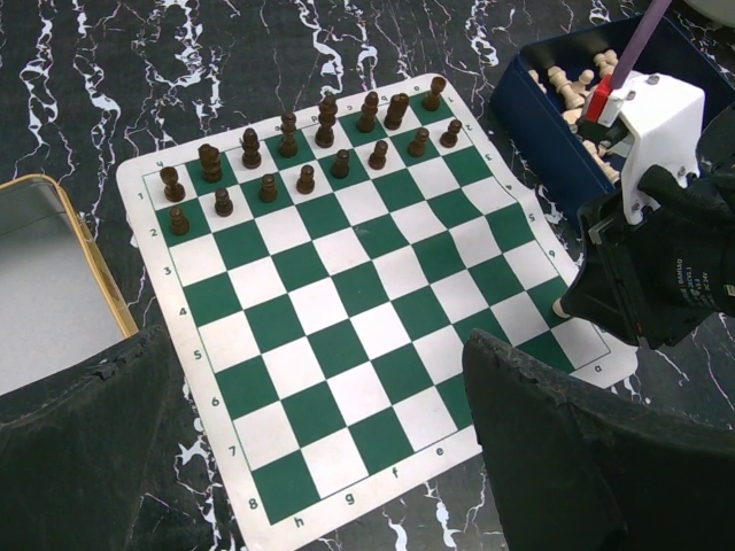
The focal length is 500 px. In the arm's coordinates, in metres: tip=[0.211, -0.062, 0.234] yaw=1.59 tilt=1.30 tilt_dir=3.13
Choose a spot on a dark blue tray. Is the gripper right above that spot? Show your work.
Dark blue tray: at (530, 109)
Spot straight below the gripper: (287, 432)
Offset right in the image ≈ 0.208 m
Offset up in the image ≈ 0.276 m
Image right, in the arm's axes = (cos(yaw), sin(yaw)) = (cos(1.59), sin(1.59)) = (-0.019, 1.000)
Image up, in the arm's axes = (-sin(yaw), cos(yaw)) = (-1.000, -0.019)
Move = offset right * image right + offset up * image up = 0.208 * (-0.019, 1.000) + 0.276 * (-1.000, -0.019) = (-0.280, 0.203) m
Goal = tip + move = (0.211, -0.062) + (-0.280, 0.203) = (-0.069, 0.141) m
Distance to move = sqrt((-0.280)^2 + 0.203^2) = 0.346 m
Lined up (within 0.02 m)? 0.346 >= 0.02, so no
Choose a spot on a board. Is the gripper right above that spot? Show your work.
Board: at (330, 289)
Spot straight below the gripper: (287, 432)
Offset right in the image ≈ 0.030 m
Offset up in the image ≈ 0.109 m
Image right, in the arm's axes = (cos(yaw), sin(yaw)) = (cos(1.59), sin(1.59)) = (-0.019, 1.000)
Image up, in the arm's axes = (-sin(yaw), cos(yaw)) = (-1.000, -0.019)
Move = offset right * image right + offset up * image up = 0.030 * (-0.019, 1.000) + 0.109 * (-1.000, -0.019) = (-0.110, 0.028) m
Goal = tip + move = (0.211, -0.062) + (-0.110, 0.028) = (0.101, -0.034) m
Distance to move = sqrt((-0.110)^2 + 0.028^2) = 0.114 m
Lined up (within 0.02 m)? 0.114 >= 0.02, so no
